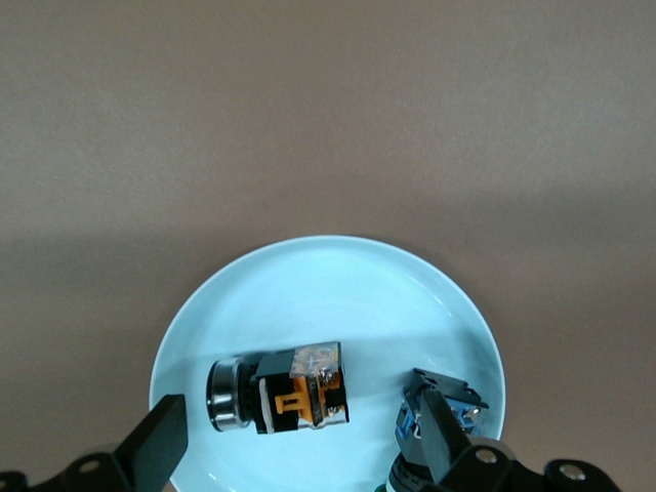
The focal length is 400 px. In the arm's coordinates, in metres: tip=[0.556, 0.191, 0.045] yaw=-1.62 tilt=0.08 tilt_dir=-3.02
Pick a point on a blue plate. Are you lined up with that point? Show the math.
Blue plate: at (309, 278)
Going straight down, the gripper lands at: (308, 374)
Gap right in the image ~ -0.001 m
Gap up in the image ~ 0.038 m
Image right, in the arm's axes = (cos(yaw), sin(yaw)) = (cos(-1.62), sin(-1.62)) = (-0.049, -0.999)
Image up, in the arm's axes = (-sin(yaw), cos(yaw)) = (0.999, -0.049)
Move = gap right * image right + gap up * image up = -0.001 * (-0.049, -0.999) + 0.038 * (0.999, -0.049) = (0.038, -0.001) m
New position = tip + move = (0.556, 0.191) + (0.038, -0.001) = (0.594, 0.190) m
Distance to move = sqrt(0.038**2 + (-0.001)**2) = 0.038 m
Lined up (within 0.02 m)? 0.038 >= 0.02, so no
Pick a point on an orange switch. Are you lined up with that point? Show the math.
Orange switch: at (292, 390)
Going straight down, the gripper lands at: (308, 374)
Gap right in the image ~ -0.009 m
Gap up in the image ~ -0.007 m
Image right, in the arm's axes = (cos(yaw), sin(yaw)) = (cos(-1.62), sin(-1.62)) = (-0.049, -0.999)
Image up, in the arm's axes = (-sin(yaw), cos(yaw)) = (0.999, -0.049)
Move = gap right * image right + gap up * image up = -0.009 * (-0.049, -0.999) + (-0.007) * (0.999, -0.049) = (-0.007, 0.009) m
New position = tip + move = (0.556, 0.191) + (-0.007, 0.009) = (0.549, 0.200) m
Distance to move = sqrt((-0.007)**2 + 0.009**2) = 0.011 m
Lined up (within 0.02 m)? 0.011 < 0.02, so yes
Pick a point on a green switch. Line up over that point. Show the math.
Green switch: at (410, 445)
Going straight down, the gripper lands at: (308, 374)
Gap right in the image ~ 0.049 m
Gap up in the image ~ -0.043 m
Image right, in the arm's axes = (cos(yaw), sin(yaw)) = (cos(-1.62), sin(-1.62)) = (-0.049, -0.999)
Image up, in the arm's axes = (-sin(yaw), cos(yaw)) = (0.999, -0.049)
Move = gap right * image right + gap up * image up = 0.049 * (-0.049, -0.999) + (-0.043) * (0.999, -0.049) = (-0.045, -0.047) m
New position = tip + move = (0.556, 0.191) + (-0.045, -0.047) = (0.511, 0.144) m
Distance to move = sqrt((-0.045)**2 + (-0.047)**2) = 0.065 m
Lined up before the move (within 0.02 m)? 0.065 >= 0.02, so no
